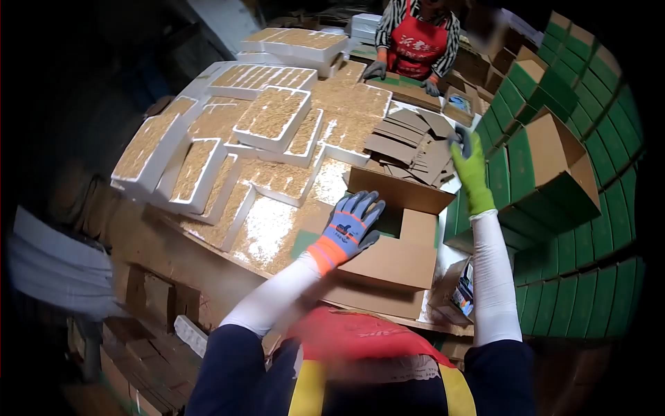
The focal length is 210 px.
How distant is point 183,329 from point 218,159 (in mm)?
1009

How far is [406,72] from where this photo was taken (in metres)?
1.065

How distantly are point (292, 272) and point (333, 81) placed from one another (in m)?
0.928

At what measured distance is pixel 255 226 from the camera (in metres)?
0.699

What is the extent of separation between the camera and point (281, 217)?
2.342 feet

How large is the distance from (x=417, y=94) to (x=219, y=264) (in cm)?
197.1

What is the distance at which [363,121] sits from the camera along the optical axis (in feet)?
2.640

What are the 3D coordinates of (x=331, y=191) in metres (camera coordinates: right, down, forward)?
(0.013, -0.057, 0.755)

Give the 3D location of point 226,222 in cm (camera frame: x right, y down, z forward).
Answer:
(-32.4, 4.6, 62.3)

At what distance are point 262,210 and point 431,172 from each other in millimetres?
613

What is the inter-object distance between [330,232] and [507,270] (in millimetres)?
347

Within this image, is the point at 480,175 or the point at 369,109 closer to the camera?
the point at 480,175

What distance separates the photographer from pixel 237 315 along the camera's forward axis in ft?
0.987

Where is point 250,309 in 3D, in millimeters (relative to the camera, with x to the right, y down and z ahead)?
(-133, 173, 315)

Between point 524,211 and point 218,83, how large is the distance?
1.325 metres

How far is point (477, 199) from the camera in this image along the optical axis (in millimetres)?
306

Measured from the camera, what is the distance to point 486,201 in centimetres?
30.1

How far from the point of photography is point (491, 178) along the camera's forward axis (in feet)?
1.519

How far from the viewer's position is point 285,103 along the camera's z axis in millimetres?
637
